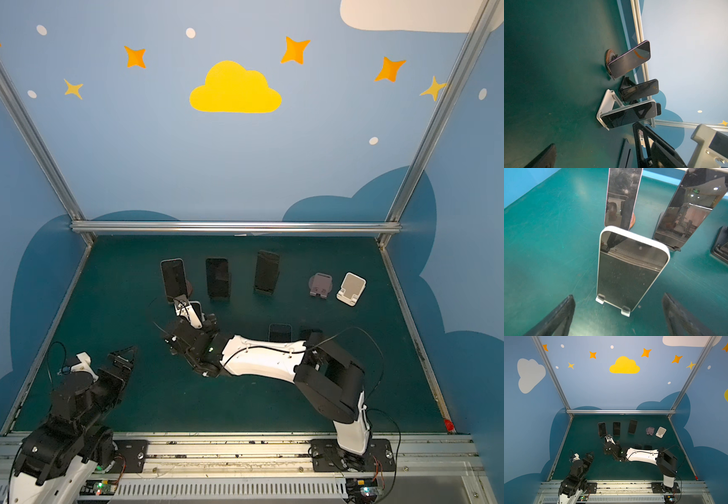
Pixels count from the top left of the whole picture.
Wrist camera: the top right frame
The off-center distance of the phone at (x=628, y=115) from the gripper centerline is 6.6 cm right.
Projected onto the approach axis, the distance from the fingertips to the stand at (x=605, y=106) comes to 17.3 cm.
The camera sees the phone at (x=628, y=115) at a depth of 25.2 cm.
